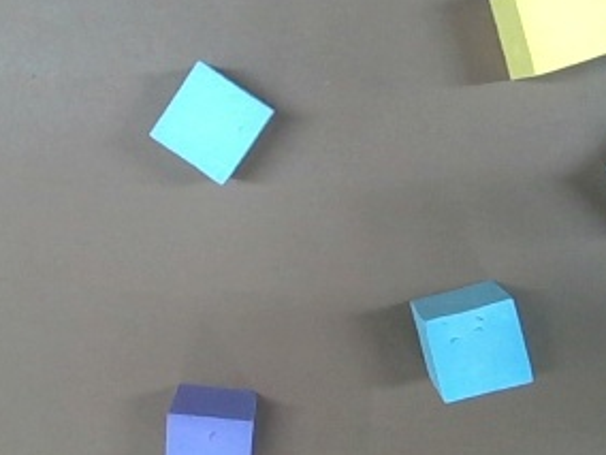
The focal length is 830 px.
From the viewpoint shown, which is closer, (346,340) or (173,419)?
(173,419)

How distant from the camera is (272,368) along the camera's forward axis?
2.069 feet

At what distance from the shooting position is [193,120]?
542mm

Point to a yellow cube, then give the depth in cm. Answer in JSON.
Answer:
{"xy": [562, 16], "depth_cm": 53.8}

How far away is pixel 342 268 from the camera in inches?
24.42

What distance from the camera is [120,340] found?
0.62 meters

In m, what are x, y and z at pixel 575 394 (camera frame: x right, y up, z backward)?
(0.198, -0.123, -0.637)

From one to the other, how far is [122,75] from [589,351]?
1.301 ft

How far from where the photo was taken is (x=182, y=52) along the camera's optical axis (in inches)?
23.42

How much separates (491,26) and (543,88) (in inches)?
2.22

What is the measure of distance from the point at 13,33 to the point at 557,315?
0.45 meters

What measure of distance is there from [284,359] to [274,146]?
6.34 inches

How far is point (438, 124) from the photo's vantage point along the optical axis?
0.61m

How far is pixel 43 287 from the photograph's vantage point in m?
0.62

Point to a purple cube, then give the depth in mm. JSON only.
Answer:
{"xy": [208, 438], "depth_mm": 576}

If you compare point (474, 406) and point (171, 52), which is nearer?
point (171, 52)

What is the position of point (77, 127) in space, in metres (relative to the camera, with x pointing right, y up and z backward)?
(-0.168, 0.075, -0.601)

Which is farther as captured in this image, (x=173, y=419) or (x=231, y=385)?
(x=231, y=385)

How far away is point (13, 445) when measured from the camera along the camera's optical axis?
636 millimetres
